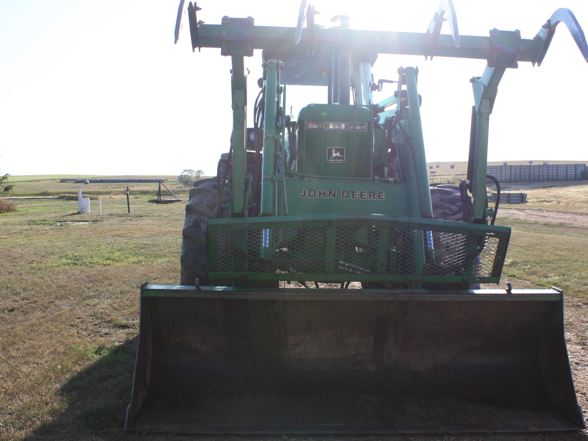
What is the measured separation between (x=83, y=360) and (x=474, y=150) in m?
3.74

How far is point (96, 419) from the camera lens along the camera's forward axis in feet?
10.0

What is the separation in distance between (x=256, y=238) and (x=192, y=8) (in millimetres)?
1924

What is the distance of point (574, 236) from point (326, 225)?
12993 mm

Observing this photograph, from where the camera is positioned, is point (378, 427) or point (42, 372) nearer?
point (378, 427)

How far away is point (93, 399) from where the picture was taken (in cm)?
335

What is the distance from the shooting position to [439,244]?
11.7ft

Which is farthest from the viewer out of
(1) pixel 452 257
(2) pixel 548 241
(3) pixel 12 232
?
(3) pixel 12 232

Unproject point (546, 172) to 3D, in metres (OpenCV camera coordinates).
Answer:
(32.95, -6.22, 61.52)

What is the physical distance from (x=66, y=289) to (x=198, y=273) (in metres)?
2.65

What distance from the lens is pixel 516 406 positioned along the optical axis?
316 centimetres

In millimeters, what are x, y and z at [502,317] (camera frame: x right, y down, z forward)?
(1516, 703, 3436)

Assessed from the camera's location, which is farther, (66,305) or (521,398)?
(66,305)

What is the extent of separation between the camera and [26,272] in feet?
24.8

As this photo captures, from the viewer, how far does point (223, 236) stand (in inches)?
133

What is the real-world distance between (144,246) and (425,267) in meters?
8.04

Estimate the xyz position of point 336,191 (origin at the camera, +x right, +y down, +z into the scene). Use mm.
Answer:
(370, -251, 4171)

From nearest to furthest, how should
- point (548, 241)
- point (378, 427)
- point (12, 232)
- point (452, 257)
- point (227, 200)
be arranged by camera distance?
point (378, 427) → point (452, 257) → point (227, 200) → point (548, 241) → point (12, 232)

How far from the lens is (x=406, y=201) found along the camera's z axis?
4.22m

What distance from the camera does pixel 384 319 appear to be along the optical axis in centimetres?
343

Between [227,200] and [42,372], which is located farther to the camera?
[227,200]

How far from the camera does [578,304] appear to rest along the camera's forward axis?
5.76m

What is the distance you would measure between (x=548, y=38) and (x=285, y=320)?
3125mm
